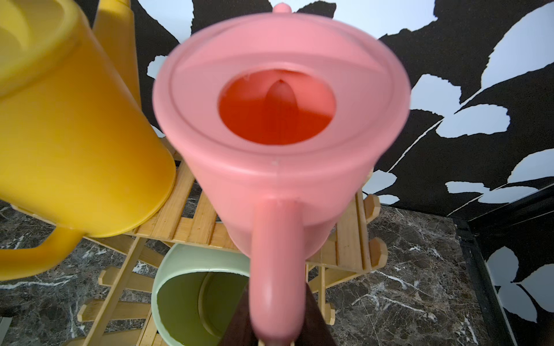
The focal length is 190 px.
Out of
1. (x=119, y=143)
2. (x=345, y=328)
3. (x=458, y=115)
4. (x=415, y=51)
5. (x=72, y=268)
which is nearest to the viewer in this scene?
(x=119, y=143)

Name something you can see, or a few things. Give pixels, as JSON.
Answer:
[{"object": "pink can", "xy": [278, 179]}]

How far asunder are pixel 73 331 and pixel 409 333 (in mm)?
619

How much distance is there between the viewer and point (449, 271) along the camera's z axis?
431 millimetres

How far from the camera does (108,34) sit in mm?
142

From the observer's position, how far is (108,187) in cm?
12.6

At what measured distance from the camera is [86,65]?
0.094 m

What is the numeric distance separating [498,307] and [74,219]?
2.473 feet

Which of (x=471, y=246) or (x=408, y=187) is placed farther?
(x=471, y=246)

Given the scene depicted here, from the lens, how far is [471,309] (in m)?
0.396

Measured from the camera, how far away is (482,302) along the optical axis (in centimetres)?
41.9

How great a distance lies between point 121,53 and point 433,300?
60.6 centimetres

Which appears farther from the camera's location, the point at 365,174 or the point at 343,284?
the point at 343,284

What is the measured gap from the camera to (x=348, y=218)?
17.8 centimetres

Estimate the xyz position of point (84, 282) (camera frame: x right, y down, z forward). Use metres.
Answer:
(-0.376, 0.193, 0.384)

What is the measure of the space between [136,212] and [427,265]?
557 mm

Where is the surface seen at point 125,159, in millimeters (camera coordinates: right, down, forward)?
(-97, -11, 127)

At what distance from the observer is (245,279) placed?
0.364 metres
